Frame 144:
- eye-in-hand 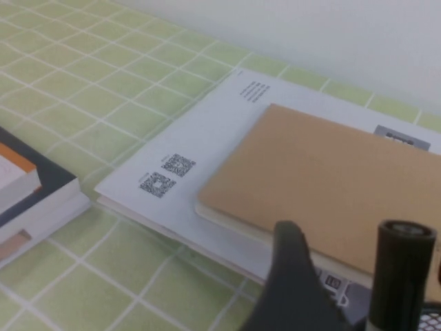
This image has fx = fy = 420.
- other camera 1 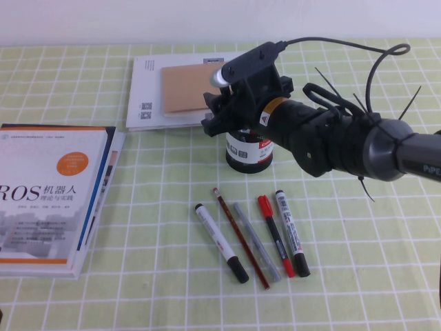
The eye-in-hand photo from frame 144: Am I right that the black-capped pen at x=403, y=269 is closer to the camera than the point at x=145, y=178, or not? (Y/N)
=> Y
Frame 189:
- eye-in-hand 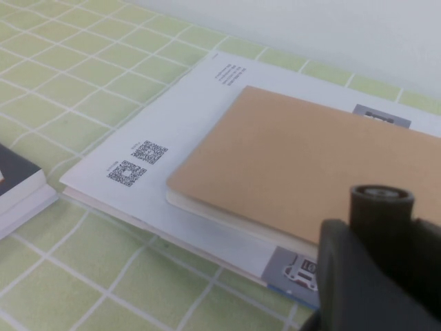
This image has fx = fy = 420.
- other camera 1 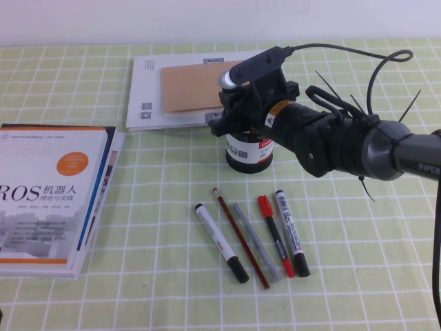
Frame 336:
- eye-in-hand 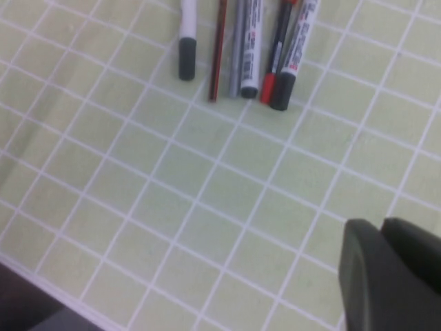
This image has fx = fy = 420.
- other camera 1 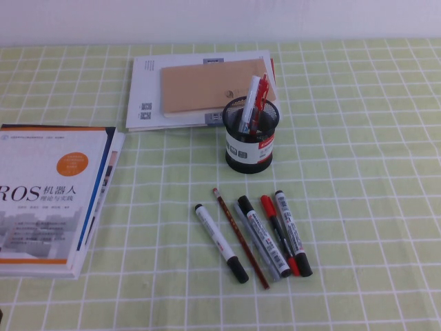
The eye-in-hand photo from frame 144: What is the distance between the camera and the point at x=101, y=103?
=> 16.3 in
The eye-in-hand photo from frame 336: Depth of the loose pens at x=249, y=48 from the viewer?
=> 14.6 in
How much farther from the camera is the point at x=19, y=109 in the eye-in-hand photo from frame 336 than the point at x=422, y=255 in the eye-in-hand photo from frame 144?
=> 11.5 in
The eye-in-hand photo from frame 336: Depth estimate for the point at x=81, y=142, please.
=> 15.3 in
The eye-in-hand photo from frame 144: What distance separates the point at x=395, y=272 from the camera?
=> 4.7 in
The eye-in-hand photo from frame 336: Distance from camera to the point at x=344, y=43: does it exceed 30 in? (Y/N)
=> N
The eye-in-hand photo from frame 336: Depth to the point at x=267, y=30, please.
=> 15.1 in
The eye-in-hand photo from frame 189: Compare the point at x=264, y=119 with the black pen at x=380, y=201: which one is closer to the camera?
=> the black pen at x=380, y=201
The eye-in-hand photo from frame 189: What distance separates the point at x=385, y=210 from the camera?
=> 4.3 in
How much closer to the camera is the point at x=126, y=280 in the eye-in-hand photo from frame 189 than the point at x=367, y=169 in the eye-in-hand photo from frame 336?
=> 3.6 in
